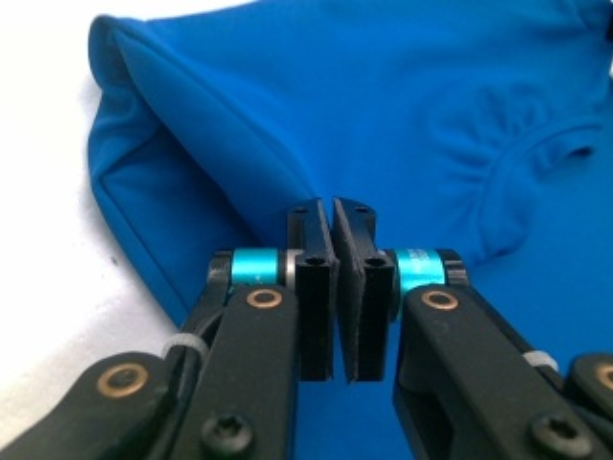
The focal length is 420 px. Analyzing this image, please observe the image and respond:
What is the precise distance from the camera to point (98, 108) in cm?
12.6

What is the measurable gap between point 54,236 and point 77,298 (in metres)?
0.019

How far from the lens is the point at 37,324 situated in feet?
0.334

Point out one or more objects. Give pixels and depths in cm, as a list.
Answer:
- neckline (546, 158): 22.2 cm

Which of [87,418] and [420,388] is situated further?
[420,388]

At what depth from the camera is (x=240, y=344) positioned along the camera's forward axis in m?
0.062

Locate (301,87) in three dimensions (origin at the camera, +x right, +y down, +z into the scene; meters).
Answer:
(-0.002, -0.056, 0.163)

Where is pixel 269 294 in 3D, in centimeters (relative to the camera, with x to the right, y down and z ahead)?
(-0.7, 1.2, 7.6)

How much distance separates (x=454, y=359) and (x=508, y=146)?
178 millimetres

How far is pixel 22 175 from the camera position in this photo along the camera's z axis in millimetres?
115

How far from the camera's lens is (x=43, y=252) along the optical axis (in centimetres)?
10.9

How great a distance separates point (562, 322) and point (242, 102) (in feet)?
0.525

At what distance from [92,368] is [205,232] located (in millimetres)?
58

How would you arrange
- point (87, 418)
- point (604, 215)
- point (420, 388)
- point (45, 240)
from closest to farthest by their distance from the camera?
point (87, 418)
point (420, 388)
point (45, 240)
point (604, 215)

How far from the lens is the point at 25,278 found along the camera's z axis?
0.344 ft

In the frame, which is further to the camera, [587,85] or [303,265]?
[587,85]

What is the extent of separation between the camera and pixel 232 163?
113 mm

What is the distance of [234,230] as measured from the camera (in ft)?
0.392
